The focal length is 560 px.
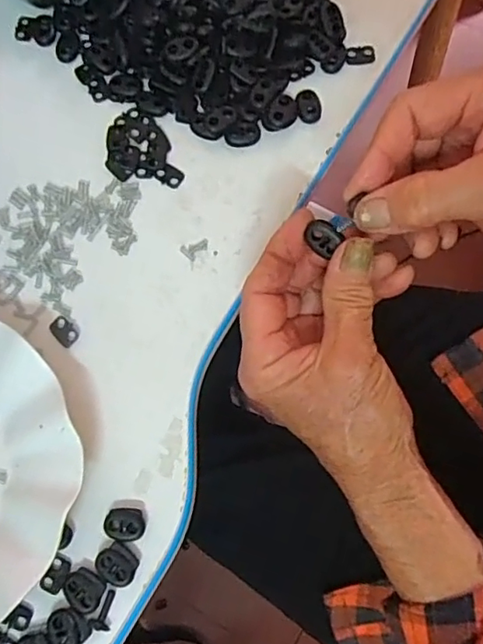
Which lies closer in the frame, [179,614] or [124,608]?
[124,608]

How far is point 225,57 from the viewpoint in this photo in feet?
1.131

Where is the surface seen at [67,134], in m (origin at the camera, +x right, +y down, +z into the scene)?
(-0.110, -0.117, 0.354)

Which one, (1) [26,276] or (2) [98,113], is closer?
(1) [26,276]

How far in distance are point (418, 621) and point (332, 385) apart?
13.1 centimetres

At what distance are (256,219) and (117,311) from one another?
0.324ft

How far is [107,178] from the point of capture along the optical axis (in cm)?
34.3

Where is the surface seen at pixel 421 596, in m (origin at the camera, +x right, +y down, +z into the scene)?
(0.090, 0.137, 0.272)

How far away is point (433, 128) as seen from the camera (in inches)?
10.04

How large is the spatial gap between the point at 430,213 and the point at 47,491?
0.736ft

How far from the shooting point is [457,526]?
11.11 inches

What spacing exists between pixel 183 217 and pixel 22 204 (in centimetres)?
9.9

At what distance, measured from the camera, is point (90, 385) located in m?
0.308

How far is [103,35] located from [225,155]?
114 millimetres

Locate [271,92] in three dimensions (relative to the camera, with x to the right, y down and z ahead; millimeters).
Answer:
(17, -138, 349)

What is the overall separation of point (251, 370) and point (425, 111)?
0.137m

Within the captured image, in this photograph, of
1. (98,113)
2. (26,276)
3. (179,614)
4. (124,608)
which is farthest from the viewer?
(179,614)

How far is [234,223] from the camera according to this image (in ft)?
1.104

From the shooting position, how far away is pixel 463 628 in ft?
0.860

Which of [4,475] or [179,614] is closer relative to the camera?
[4,475]

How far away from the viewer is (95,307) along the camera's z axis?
32.1cm

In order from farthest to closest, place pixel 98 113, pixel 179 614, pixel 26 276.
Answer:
pixel 179 614, pixel 98 113, pixel 26 276

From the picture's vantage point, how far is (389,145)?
25.6 centimetres
